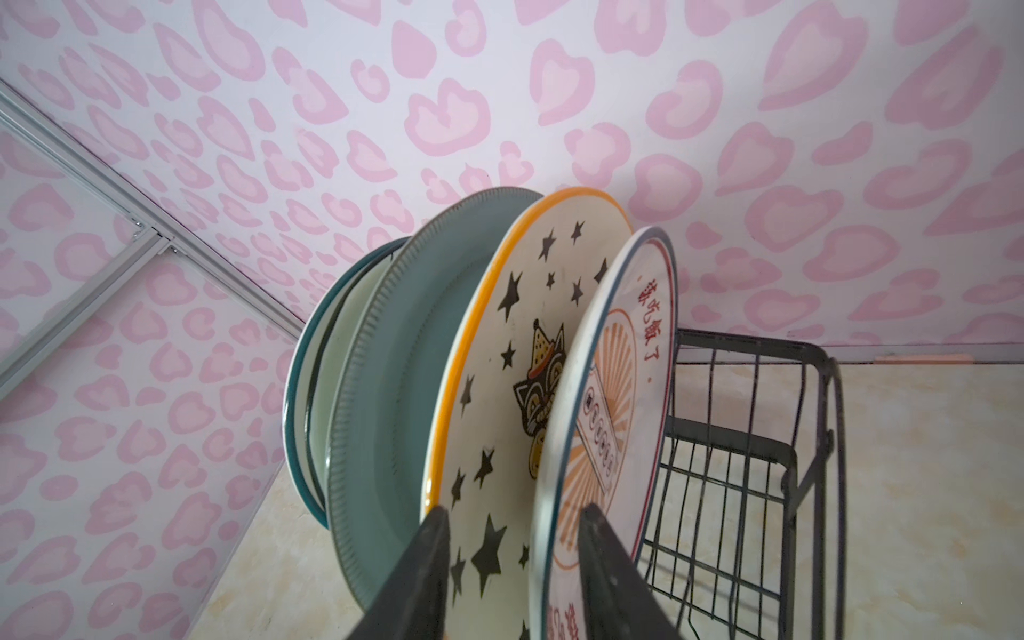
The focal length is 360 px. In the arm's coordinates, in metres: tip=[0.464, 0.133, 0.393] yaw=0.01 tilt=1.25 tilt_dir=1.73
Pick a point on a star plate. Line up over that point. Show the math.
Star plate: at (520, 355)
Going straight down, the gripper lands at: (519, 536)
Gap right in the image ≈ 0.002 m
Gap up in the image ≈ 0.061 m
Image right, in the arm's axes = (cos(yaw), sin(yaw)) = (cos(0.01), sin(0.01)) = (1.000, 0.010)
Image up, in the arm's axes = (-sin(yaw), cos(yaw)) = (-0.010, 1.000)
Move = gap right × image right + gap up × image up = 0.002 × (1.000, 0.010) + 0.061 × (-0.010, 1.000) = (0.001, 0.061) m
Goal = tip + move = (0.464, 0.133) + (0.001, 0.061) = (0.465, 0.194) m
Length of the move = √(0.001² + 0.061²) = 0.061 m
Lined up already (within 0.02 m)? 0.061 ≥ 0.02, so no
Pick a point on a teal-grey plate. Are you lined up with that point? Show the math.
Teal-grey plate: at (399, 388)
Going straight down, the gripper lands at: (519, 536)
Gap right in the image ≈ -0.045 m
Gap up in the image ≈ 0.052 m
Image right, in the arm's axes = (cos(yaw), sin(yaw)) = (cos(0.01), sin(0.01)) = (1.000, 0.010)
Image up, in the arm's axes = (-sin(yaw), cos(yaw)) = (-0.010, 1.000)
Move = gap right × image right + gap up × image up = -0.045 × (1.000, 0.010) + 0.052 × (-0.010, 1.000) = (-0.046, 0.052) m
Goal = tip + move = (0.464, 0.133) + (-0.046, 0.052) = (0.418, 0.185) m
Length of the move = √((-0.046)² + 0.052²) = 0.069 m
Lined up (within 0.02 m)? 0.069 ≥ 0.02, so no
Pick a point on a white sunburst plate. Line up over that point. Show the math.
White sunburst plate: at (615, 388)
Going straight down, the gripper lands at: (519, 536)
Gap right in the image ≈ 0.030 m
Gap up in the image ≈ 0.071 m
Image right, in the arm's axes = (cos(yaw), sin(yaw)) = (cos(0.01), sin(0.01)) = (1.000, 0.010)
Image up, in the arm's axes = (-sin(yaw), cos(yaw)) = (-0.010, 1.000)
Move = gap right × image right + gap up × image up = 0.030 × (1.000, 0.010) + 0.071 × (-0.010, 1.000) = (0.029, 0.071) m
Goal = tip + move = (0.464, 0.133) + (0.029, 0.071) = (0.493, 0.204) m
Length of the move = √(0.029² + 0.071²) = 0.077 m
Lined up already (within 0.02 m)? 0.077 ≥ 0.02, so no
